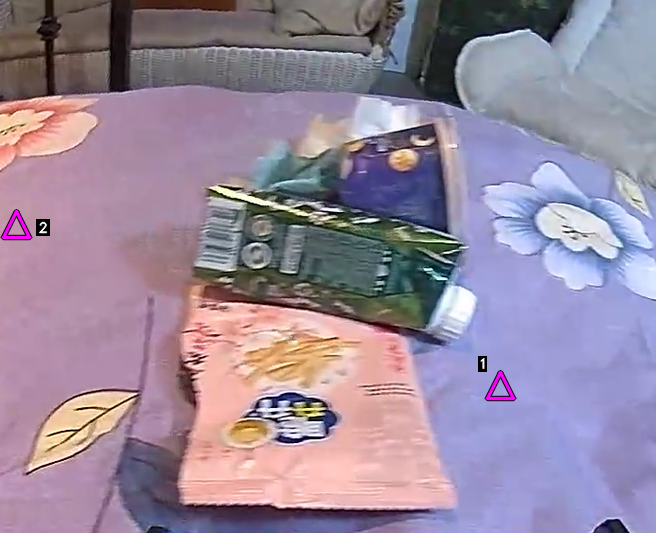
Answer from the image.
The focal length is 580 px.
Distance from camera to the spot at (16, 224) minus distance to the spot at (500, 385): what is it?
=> It's 63 millimeters deeper.
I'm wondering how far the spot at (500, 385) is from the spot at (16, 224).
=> 290 millimeters
